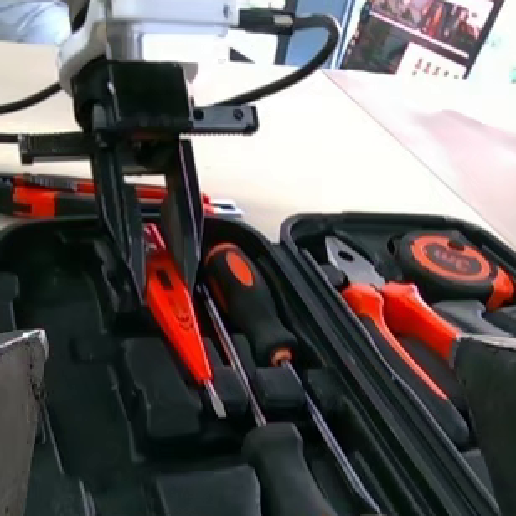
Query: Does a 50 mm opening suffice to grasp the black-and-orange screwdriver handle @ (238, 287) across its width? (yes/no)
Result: Yes
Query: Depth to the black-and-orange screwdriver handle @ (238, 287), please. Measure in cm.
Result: I'd say 30.6 cm.
